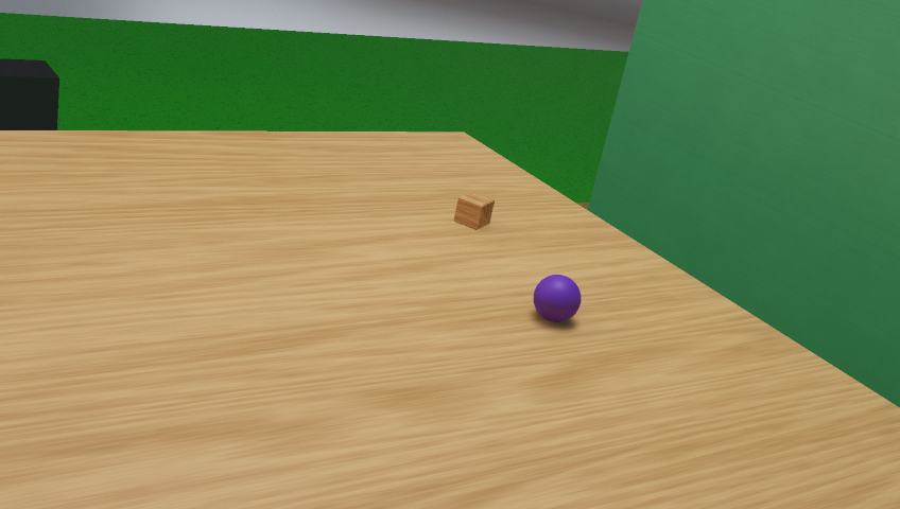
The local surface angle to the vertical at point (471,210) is 0°.
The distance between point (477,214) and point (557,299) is 8.5 inches.
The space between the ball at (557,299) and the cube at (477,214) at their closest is 6.9 inches.
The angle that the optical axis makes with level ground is 23°.
